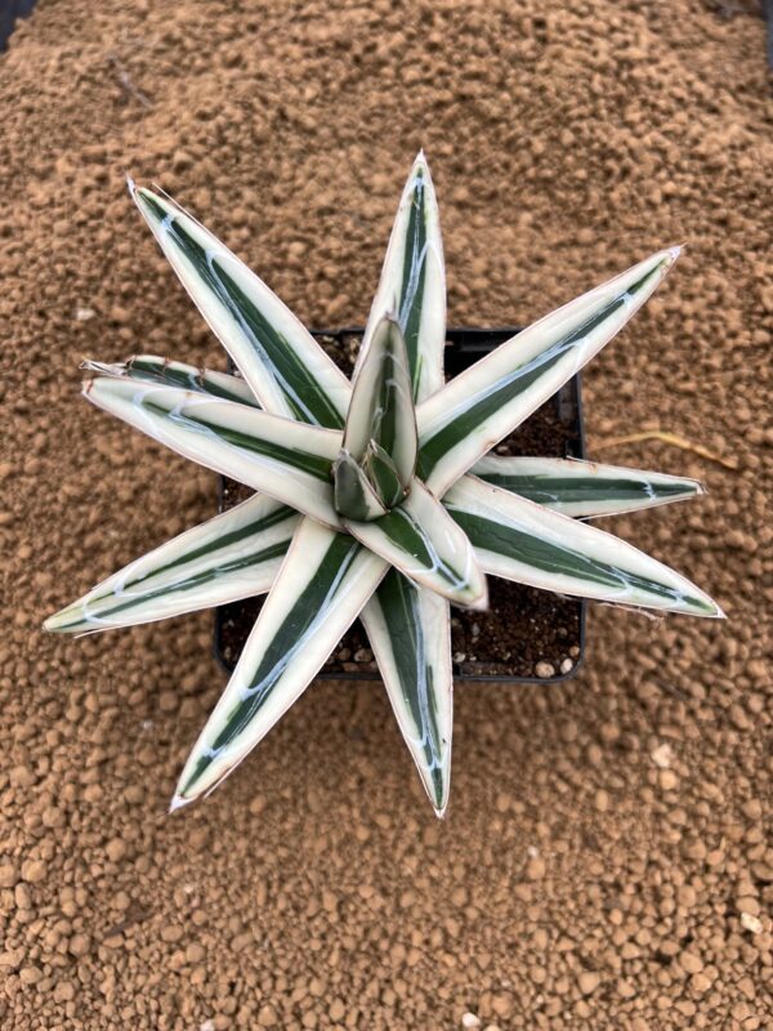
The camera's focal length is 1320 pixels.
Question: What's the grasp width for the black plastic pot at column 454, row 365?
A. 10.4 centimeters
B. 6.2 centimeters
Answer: A. 10.4 centimeters

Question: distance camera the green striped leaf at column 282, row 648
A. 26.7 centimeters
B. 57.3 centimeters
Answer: A. 26.7 centimeters

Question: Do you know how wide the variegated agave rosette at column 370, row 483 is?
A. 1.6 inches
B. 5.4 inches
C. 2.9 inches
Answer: B. 5.4 inches

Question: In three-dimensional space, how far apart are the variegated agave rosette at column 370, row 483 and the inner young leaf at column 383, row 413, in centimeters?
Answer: 1.7 centimeters

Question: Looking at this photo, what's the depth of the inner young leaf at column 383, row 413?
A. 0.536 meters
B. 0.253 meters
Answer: B. 0.253 meters

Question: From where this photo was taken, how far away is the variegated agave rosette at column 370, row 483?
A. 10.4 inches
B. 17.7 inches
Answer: A. 10.4 inches

